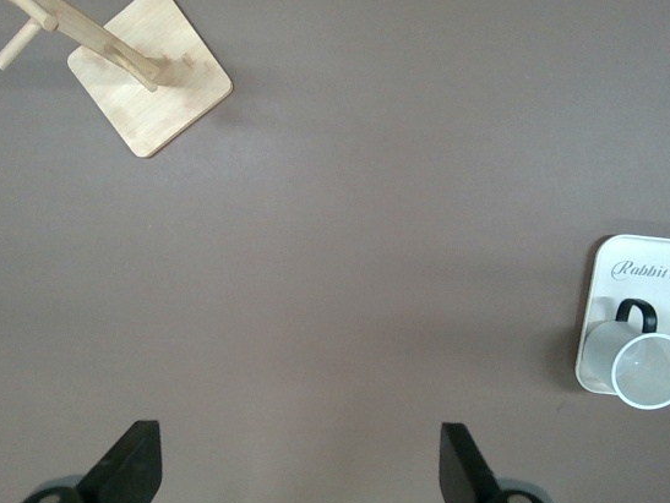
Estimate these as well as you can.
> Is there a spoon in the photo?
No, there isn't one.
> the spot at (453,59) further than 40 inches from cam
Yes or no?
no
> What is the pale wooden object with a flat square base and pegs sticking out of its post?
It is a wooden stand or rack with pegs.
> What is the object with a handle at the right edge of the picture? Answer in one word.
Mug
